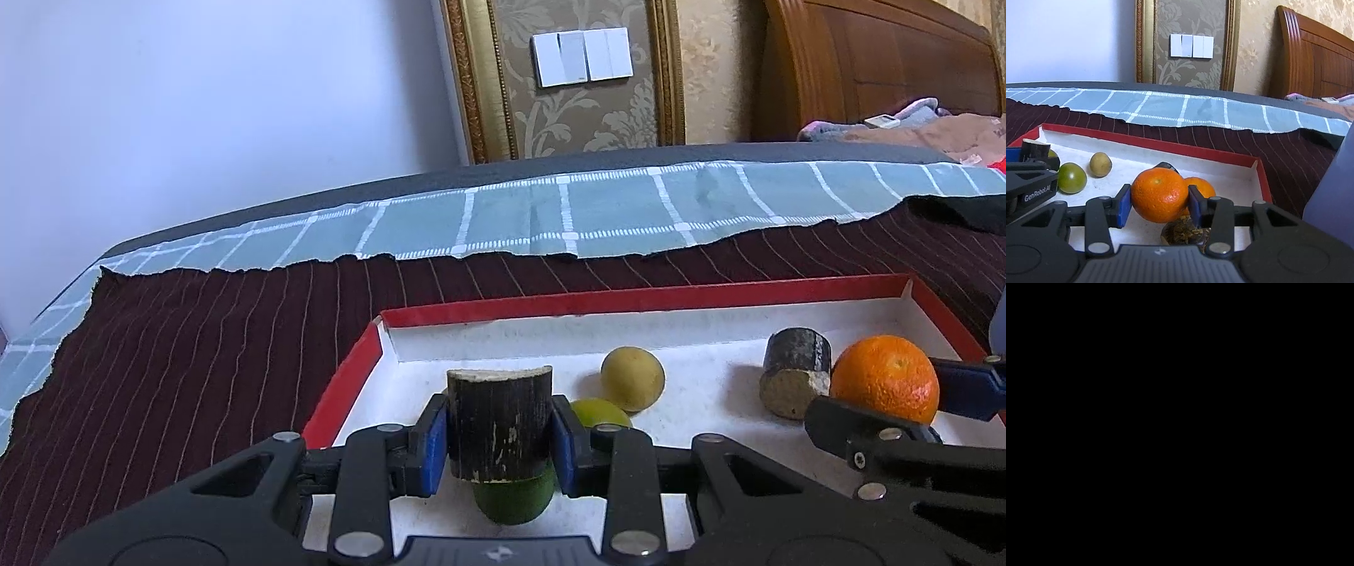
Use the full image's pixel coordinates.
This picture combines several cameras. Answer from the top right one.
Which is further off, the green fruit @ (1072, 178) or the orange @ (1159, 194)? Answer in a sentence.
The more distant is the green fruit.
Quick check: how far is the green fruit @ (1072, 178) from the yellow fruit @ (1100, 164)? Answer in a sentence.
The distance is about 0.038m.
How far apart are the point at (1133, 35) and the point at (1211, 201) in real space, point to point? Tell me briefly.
Just about 0.836m.
